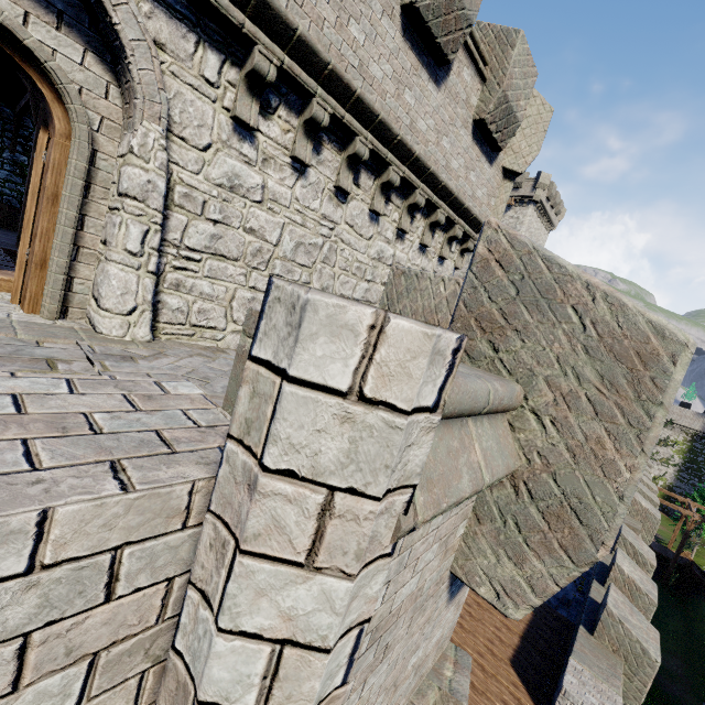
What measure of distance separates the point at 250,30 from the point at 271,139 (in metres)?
1.18

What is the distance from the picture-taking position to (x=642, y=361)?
176 centimetres

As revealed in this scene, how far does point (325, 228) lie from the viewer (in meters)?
6.33

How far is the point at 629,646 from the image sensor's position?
331 inches

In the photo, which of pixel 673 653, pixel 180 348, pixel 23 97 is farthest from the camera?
pixel 673 653

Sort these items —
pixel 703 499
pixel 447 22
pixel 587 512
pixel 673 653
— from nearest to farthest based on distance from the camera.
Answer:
pixel 587 512
pixel 447 22
pixel 673 653
pixel 703 499

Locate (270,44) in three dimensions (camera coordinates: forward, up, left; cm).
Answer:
(444, 388, 103)

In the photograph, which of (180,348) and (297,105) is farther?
(297,105)

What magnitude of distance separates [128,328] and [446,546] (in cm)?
420

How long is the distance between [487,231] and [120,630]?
264 centimetres

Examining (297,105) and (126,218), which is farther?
(297,105)

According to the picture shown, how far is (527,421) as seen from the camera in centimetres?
207

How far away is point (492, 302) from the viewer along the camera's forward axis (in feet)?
7.43

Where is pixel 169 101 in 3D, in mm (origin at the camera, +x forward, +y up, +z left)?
(4129, 2935, 2148)

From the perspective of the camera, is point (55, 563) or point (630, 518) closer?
point (55, 563)

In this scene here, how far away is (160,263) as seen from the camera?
4.58m

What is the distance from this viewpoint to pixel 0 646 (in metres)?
0.89

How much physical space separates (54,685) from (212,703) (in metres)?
0.47

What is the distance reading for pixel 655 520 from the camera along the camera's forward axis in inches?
617

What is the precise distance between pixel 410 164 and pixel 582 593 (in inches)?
590

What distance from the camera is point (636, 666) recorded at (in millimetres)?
8289

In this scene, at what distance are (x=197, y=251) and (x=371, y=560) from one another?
4.84m

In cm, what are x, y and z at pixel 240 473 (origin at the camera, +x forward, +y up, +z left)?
(100, -34, 32)
